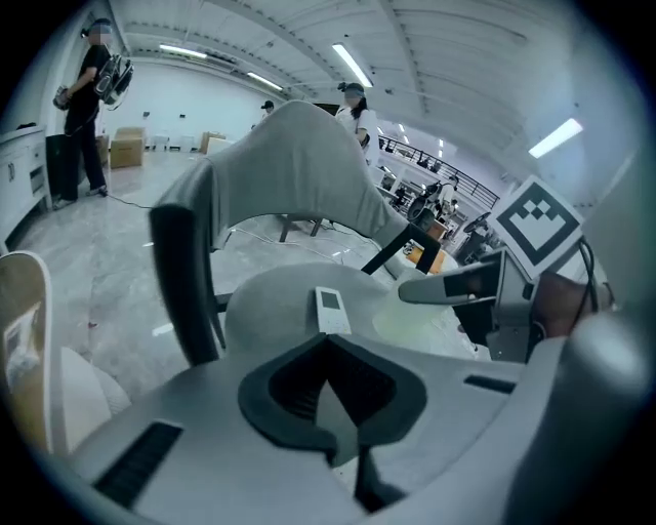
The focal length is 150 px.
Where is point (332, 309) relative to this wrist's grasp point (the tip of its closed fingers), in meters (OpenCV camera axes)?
(0.005, 0.033, 0.157)

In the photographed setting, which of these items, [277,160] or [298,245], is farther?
[298,245]

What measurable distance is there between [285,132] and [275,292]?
311mm

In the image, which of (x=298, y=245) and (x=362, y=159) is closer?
(x=362, y=159)

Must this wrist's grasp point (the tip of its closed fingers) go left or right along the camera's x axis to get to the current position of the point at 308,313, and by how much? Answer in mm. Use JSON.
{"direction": "left", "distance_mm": 37}

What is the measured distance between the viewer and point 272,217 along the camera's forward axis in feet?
5.12

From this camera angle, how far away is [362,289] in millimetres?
386

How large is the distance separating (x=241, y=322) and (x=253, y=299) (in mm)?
49

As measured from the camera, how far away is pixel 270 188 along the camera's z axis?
0.947 feet

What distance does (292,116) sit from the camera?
247 mm

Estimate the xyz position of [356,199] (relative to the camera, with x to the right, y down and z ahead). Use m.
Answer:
(0.092, -0.180, 0.436)

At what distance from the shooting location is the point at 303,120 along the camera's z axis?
270 millimetres

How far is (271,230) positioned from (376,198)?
1.12 m

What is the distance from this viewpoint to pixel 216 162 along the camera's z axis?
127 millimetres

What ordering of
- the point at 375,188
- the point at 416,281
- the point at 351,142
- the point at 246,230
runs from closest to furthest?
the point at 416,281
the point at 351,142
the point at 375,188
the point at 246,230

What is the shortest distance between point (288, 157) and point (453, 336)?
179.4cm

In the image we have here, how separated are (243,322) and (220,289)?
0.64m

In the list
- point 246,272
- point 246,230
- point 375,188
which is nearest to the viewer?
point 375,188

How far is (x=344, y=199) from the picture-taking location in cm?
42.9

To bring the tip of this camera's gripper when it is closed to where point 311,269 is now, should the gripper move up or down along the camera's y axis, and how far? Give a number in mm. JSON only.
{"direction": "up", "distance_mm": 32}

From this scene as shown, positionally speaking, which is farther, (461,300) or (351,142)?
(351,142)

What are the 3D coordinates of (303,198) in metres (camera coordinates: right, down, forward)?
(-0.054, -0.158, 0.379)

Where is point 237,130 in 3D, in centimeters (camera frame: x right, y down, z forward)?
(-282.8, -419.6, 376.7)

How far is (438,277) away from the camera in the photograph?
0.13 m

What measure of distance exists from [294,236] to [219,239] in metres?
1.27

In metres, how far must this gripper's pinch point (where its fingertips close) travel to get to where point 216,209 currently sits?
0.18

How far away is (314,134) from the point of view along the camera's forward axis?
30.5cm
